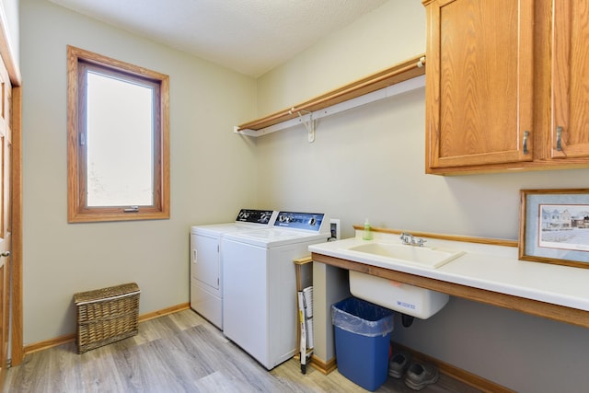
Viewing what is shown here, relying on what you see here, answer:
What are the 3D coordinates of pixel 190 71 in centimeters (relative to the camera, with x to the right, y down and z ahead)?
(-108, -130, 279)

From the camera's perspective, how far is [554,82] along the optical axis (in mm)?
1109

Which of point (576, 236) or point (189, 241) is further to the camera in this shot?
point (189, 241)

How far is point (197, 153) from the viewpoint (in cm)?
282

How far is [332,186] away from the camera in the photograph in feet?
7.93

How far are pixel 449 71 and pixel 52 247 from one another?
2941 mm

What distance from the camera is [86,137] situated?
2.26 metres

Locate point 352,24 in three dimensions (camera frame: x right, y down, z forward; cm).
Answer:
(49, -146, 227)

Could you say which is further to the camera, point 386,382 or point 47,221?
point 47,221

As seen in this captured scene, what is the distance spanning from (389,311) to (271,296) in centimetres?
81

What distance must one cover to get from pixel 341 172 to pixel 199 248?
60.3 inches

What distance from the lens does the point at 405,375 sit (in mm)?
1702

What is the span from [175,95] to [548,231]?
10.0 feet

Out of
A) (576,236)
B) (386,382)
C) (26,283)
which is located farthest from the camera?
(26,283)

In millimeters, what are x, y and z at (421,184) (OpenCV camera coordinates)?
(872, -82, 1848)

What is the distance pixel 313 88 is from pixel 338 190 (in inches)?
40.8

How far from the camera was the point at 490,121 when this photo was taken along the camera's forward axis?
1281 millimetres

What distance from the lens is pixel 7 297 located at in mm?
1780

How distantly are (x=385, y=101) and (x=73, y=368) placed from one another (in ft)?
9.43

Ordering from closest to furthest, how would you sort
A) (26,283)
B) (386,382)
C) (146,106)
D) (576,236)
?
(576,236) < (386,382) < (26,283) < (146,106)

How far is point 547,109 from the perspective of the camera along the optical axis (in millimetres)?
1139

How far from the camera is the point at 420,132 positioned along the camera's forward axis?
6.03 feet

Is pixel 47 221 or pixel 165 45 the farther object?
pixel 165 45
